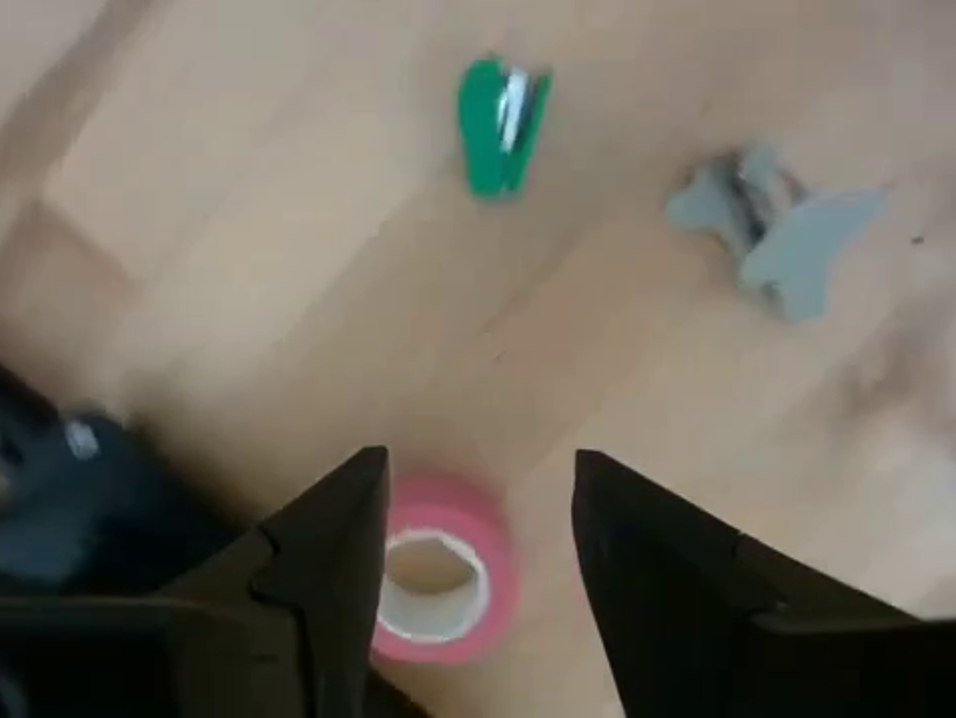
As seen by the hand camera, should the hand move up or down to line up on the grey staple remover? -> up
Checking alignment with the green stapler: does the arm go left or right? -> right
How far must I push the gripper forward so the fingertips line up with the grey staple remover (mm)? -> 111
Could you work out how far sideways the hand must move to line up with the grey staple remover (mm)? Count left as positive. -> -102
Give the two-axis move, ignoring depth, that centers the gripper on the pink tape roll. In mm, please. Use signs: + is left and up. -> [2, -100]
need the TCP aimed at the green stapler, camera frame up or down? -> up
